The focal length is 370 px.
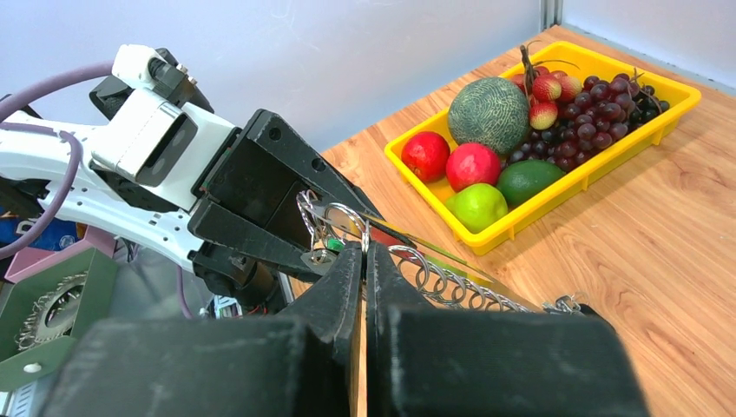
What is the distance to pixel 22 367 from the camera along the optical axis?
586 millimetres

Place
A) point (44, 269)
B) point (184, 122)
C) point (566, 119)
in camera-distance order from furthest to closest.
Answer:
point (44, 269), point (566, 119), point (184, 122)

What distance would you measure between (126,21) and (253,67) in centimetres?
19.7

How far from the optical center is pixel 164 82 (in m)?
0.181

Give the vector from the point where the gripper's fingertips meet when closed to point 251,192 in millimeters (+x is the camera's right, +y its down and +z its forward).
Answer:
(-65, -27, 83)

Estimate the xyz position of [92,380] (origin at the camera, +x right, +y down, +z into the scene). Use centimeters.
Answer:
(-2.3, 1.5, 3.1)

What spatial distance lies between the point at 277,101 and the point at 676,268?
662 mm

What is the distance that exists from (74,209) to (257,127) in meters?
0.369

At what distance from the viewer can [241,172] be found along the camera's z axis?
0.224m

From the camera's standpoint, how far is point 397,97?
80.2cm

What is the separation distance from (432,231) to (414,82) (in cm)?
38.5

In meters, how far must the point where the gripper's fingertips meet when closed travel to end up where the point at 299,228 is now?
0.123

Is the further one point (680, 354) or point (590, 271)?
point (590, 271)

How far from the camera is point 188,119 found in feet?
0.636

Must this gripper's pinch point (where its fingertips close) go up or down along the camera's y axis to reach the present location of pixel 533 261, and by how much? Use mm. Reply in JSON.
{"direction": "down", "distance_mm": 54}

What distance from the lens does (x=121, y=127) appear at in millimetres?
171

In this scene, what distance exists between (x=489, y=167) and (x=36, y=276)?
0.841m

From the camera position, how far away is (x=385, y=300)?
0.087m

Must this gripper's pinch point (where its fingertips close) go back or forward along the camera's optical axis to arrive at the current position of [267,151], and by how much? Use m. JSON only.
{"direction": "forward", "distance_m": 0.077}

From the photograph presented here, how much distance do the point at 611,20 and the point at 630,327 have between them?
58.4 cm

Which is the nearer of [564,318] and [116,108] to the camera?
[564,318]

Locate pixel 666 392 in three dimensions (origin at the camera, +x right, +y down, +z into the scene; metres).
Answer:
(0.291, 0.179, 0.356)

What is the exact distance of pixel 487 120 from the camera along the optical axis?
525 mm

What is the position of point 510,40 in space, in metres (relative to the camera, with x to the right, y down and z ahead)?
(0.323, -0.365, 0.815)

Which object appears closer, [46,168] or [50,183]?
[46,168]

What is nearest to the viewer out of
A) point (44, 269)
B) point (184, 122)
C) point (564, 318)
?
point (564, 318)

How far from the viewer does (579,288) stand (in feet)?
1.442
